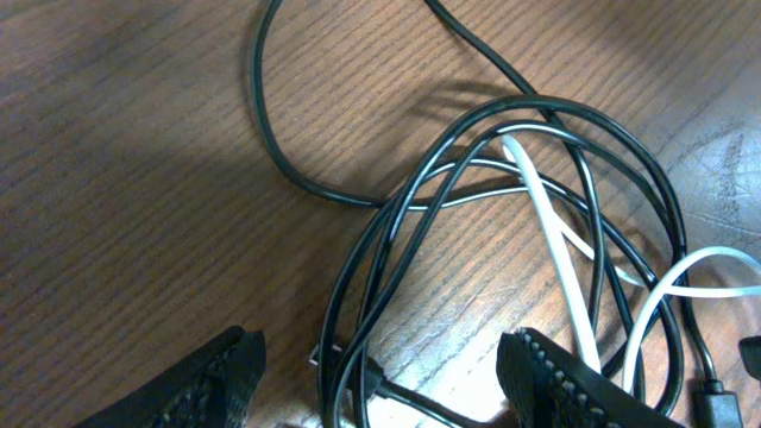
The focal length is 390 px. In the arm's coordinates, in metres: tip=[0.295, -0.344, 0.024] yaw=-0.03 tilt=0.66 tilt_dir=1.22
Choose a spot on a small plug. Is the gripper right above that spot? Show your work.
Small plug: pixel (715, 402)
Spot straight below the gripper: (362, 337)
Gap right in the picture ≈ 0.141 m
Gap up in the picture ≈ -0.030 m
Picture right, in the arm's axes = (cos(yaw), sin(yaw)) = (cos(-0.03), sin(-0.03)) = (1.000, -0.030)
Picture up, in the arm's axes = (-sin(yaw), cos(yaw)) = (0.030, 1.000)
Move = gap right · picture right + gap up · picture up = 0.141 · (1.000, -0.030) + (-0.030) · (0.030, 1.000) = (0.140, -0.034) m
Goal = tip + move = (0.295, -0.344) + (0.140, -0.034) = (0.435, -0.378) m
Length of the move = √(0.140² + (-0.034)²) = 0.144 m
Lined up (within 0.02 m)? 0.144 ≥ 0.02, so no
